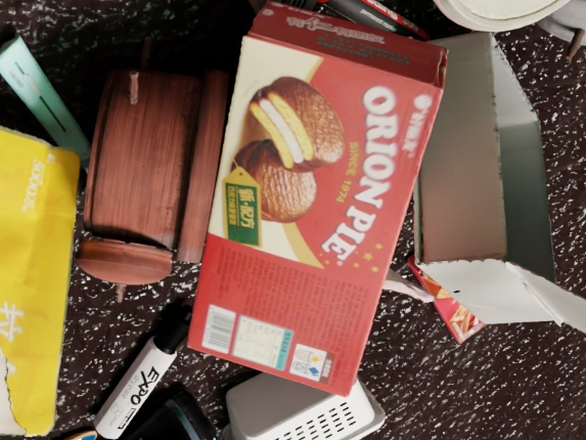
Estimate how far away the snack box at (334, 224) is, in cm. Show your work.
Endpoints: (354, 24), (259, 371)
Real span ≈ 22.2 cm
Span in pixels = √((354 − 259)² + (371 − 24)²) = 360 px
Focal length ≈ 940 px
Depth = focal length × real span / span in pixels = 940 × 22.2 / 360 = 58.0 cm
